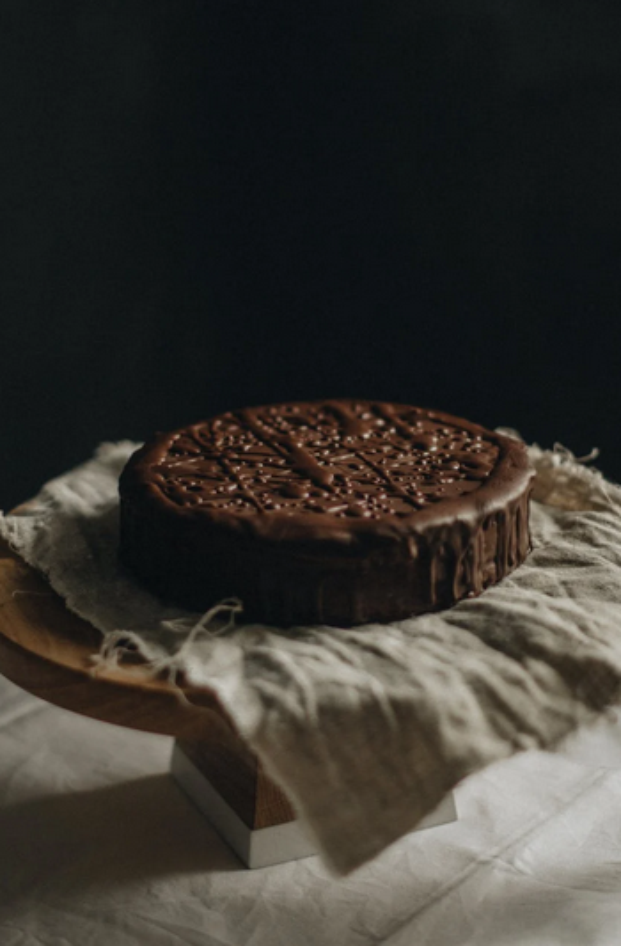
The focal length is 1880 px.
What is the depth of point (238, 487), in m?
0.918
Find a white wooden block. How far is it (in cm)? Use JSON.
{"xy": [267, 836], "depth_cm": 92.4}
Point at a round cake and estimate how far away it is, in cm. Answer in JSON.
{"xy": [325, 510], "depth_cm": 88.3}
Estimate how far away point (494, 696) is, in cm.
83.3
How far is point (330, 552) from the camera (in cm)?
85.8
